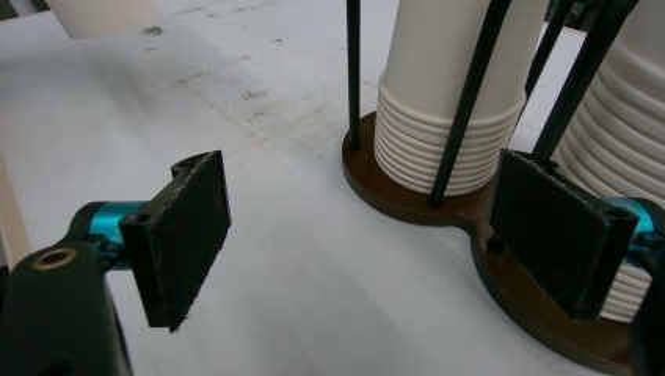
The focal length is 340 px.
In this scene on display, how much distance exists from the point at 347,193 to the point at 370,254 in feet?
0.147

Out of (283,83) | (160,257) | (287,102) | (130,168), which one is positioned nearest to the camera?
(160,257)

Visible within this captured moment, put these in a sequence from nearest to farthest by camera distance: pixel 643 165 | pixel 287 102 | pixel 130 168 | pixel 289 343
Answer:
pixel 643 165, pixel 289 343, pixel 130 168, pixel 287 102

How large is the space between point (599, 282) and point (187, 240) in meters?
0.092

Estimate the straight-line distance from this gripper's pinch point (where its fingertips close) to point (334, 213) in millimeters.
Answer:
85

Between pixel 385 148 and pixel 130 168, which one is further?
pixel 130 168

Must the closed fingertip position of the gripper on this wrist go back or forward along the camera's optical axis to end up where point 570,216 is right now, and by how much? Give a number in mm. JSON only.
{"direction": "back", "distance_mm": 36}

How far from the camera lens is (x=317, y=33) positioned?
38.4 centimetres

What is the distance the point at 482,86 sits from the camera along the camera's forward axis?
0.146m

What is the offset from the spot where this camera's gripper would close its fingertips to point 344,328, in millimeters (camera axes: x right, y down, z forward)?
(-3, 56, 39)

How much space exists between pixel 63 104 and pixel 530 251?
14.15 inches

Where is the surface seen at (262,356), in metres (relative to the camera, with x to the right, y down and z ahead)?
(-0.029, 0.072, 0.144)

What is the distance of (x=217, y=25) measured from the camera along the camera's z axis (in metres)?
0.410

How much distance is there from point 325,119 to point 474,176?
4.85 inches

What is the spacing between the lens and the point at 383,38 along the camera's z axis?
37.0cm

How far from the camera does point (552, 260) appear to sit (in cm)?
8.2

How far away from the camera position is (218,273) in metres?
0.171

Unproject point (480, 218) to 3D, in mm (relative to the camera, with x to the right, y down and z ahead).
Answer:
(78, 16, 180)

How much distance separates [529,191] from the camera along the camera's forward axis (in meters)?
0.090

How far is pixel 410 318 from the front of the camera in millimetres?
153

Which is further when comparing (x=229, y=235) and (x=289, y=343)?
(x=229, y=235)

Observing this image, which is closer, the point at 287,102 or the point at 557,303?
the point at 557,303

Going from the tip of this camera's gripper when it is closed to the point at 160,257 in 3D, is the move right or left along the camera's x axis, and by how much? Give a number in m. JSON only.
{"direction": "left", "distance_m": 0.044}

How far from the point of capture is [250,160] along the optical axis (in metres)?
0.232

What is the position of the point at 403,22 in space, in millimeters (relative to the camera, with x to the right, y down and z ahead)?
(32, -74, 152)

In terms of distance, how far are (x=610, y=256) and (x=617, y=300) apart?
0.286ft

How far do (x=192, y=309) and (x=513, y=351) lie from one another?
0.470 ft
